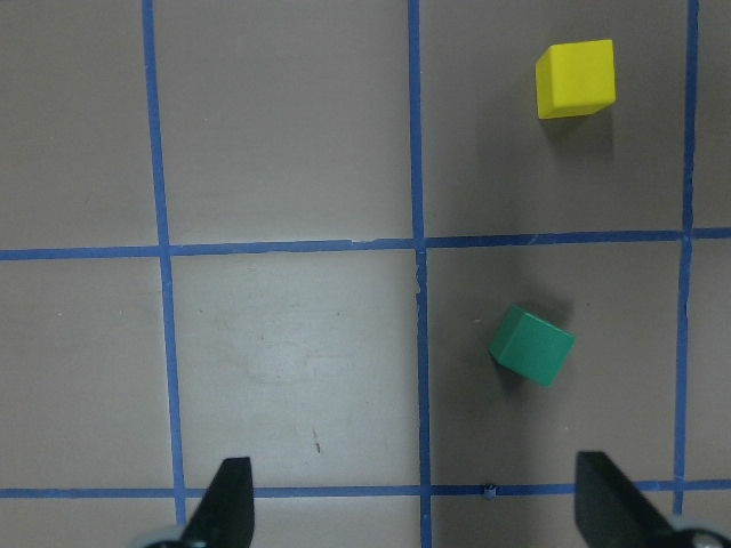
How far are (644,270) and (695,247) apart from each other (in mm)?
49

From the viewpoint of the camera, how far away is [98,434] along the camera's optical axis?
20.40 inches

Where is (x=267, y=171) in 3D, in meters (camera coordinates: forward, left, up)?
(0.488, 0.093, 0.096)

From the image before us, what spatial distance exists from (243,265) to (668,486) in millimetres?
454

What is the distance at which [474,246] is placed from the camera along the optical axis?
488 mm

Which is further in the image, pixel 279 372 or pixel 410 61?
pixel 279 372

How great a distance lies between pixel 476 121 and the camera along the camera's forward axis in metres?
0.477

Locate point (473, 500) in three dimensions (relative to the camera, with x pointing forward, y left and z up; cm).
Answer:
(51.1, -10.1, -21.7)

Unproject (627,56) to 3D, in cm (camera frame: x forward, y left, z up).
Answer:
(46.7, -22.9, 19.4)

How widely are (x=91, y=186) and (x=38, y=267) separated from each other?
0.095 metres

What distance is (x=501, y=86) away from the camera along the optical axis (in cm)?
47.3

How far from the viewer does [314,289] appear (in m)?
0.497

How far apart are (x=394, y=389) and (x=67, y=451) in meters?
0.328

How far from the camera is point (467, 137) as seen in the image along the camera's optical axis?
18.85 inches

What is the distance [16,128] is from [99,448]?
1.033ft

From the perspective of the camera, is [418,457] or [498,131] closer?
[498,131]

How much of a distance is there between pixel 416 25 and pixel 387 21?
26 mm

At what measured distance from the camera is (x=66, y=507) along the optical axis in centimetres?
52.6

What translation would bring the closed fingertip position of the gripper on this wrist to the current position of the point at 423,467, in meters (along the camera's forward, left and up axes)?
(0.349, -0.040, -0.127)

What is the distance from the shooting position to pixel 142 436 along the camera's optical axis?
1.695ft

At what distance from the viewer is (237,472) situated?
13.5cm

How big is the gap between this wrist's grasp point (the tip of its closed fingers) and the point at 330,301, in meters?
0.342

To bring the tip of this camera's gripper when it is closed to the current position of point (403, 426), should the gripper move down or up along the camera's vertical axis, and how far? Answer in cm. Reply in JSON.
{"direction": "down", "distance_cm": 8.6}

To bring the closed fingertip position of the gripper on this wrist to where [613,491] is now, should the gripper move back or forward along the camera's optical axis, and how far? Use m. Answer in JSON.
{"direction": "back", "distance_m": 0.038}
